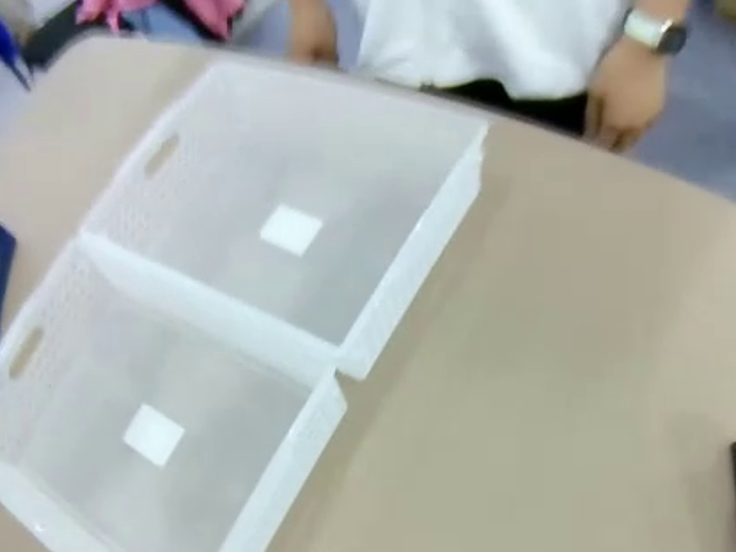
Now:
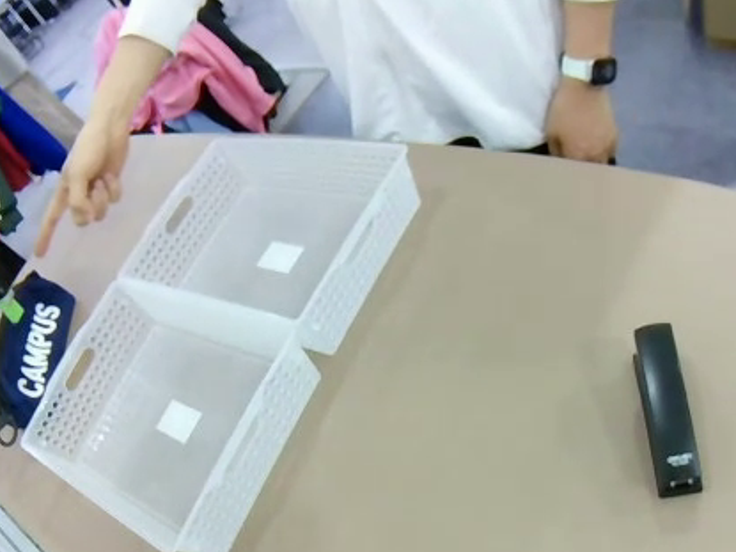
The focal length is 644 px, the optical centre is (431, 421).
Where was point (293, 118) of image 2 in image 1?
[257, 20]
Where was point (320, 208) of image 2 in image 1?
[344, 173]
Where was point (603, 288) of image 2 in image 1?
[702, 351]
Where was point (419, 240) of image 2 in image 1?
[478, 242]
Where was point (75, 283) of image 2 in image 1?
[15, 216]
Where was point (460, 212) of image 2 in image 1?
[530, 214]
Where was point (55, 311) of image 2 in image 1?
out of view
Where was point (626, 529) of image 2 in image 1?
out of view
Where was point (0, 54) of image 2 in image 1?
out of view
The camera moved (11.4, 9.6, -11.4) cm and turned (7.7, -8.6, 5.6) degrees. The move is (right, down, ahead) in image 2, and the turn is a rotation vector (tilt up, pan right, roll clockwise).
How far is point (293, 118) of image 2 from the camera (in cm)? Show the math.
In image 1: (257, 20)
Lens distortion: too large to triangulate
Estimated depth ≈ 242.4 cm
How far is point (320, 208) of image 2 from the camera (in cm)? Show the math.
In image 1: (344, 173)
Lens distortion: too large to triangulate
Estimated depth ≈ 68.7 cm
